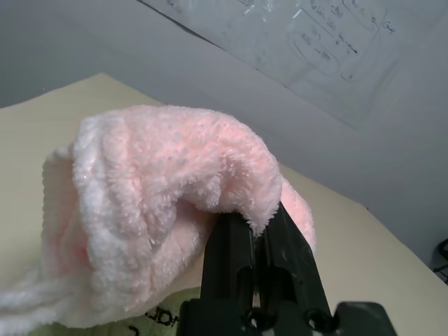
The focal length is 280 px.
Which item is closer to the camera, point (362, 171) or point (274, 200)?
point (274, 200)

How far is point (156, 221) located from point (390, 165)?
1523 mm

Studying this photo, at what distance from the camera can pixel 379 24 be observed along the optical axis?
1.036 metres

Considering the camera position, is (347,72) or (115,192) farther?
(347,72)

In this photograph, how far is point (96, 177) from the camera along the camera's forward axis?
8.2 centimetres

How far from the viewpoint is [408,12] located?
3.379 feet

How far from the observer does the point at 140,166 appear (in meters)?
0.084

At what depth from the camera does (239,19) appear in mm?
971

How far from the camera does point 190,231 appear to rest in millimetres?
99

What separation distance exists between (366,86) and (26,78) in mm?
1329

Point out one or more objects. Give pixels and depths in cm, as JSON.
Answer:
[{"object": "pink terry", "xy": [160, 210], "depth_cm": 8.4}]

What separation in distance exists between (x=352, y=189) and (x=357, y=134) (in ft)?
1.001

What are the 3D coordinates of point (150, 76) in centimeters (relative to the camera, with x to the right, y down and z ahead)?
(-27.6, -35.1, 103.5)

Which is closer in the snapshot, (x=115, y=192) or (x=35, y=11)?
(x=115, y=192)

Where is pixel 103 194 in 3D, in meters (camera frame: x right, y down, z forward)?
(-0.036, 0.007, 0.081)

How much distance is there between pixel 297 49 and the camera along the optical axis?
40.97 inches

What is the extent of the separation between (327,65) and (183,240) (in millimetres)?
1156

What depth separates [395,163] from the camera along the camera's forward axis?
134.4cm
